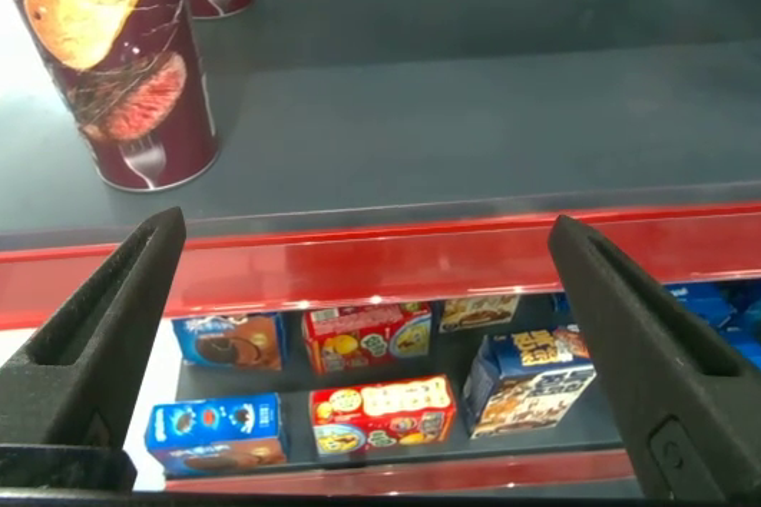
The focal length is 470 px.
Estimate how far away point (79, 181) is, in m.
0.240
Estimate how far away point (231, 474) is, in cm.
52.4
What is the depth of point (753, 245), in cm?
22.5
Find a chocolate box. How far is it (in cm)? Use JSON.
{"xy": [373, 416], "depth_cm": 47.7}
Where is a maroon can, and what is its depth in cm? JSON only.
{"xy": [111, 35], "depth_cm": 17.9}
